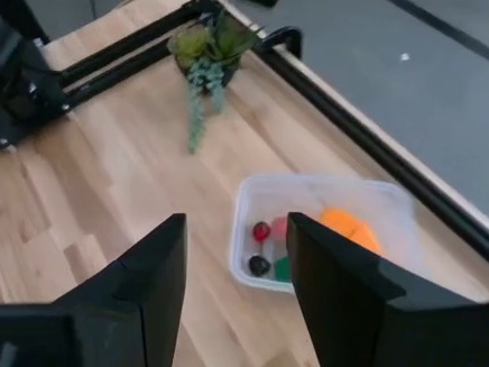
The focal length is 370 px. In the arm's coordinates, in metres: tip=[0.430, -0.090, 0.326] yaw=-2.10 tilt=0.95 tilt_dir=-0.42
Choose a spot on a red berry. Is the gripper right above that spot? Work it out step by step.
Red berry: pixel (260, 230)
Going straight down, the gripper lands at: (266, 355)
Error right in the picture ≈ 0.006 m
Error up in the picture ≈ 0.133 m
Picture right, in the arm's axes = (cos(yaw), sin(yaw)) = (cos(-2.10), sin(-2.10)) = (-0.505, -0.863)
Picture up, in the arm's axes = (-sin(yaw), cos(yaw)) = (0.863, -0.505)
Move = error right * picture right + error up * picture up = 0.006 * (-0.505, -0.863) + 0.133 * (0.863, -0.505) = (0.112, -0.072) m
Target = tip + move = (0.430, -0.090) + (0.112, -0.072) = (0.542, -0.162) m
Length of the move = sqrt(0.112^2 + (-0.072)^2) = 0.133 m
Lined up (within 0.02 m)? 0.133 >= 0.02, so no
